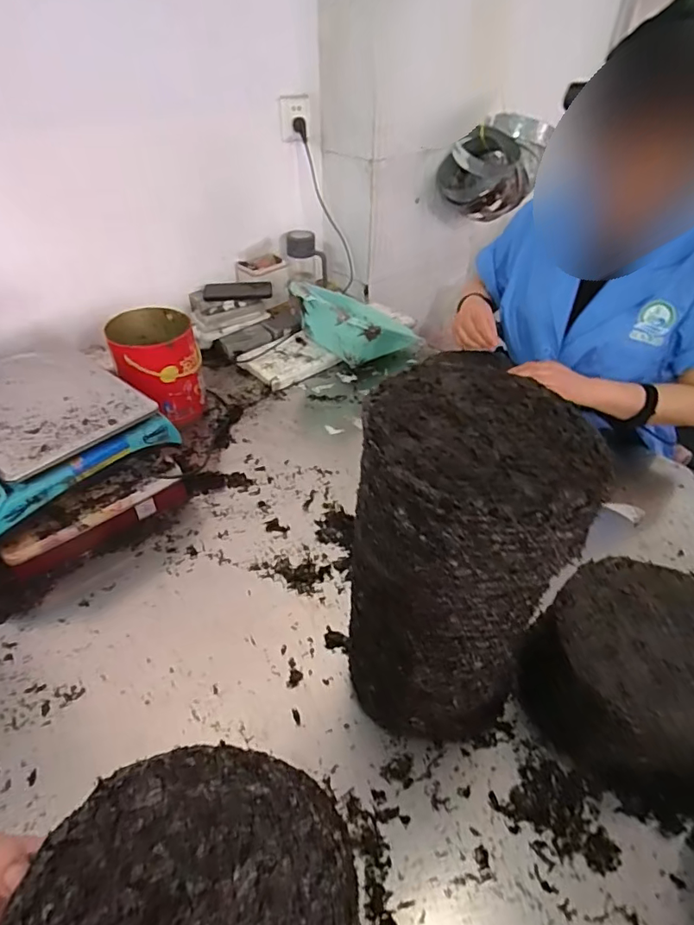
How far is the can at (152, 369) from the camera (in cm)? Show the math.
Edge pixels: (176, 309), (177, 427)
Actual span ≈ 23.5 cm
Span in pixels = √((177 − 176)² + (427 − 309)²) = 118 px
Focal length ≈ 510 px
Distance = focal length × actual span / span in pixels = 510 × 23.5 / 118 = 101.6 cm
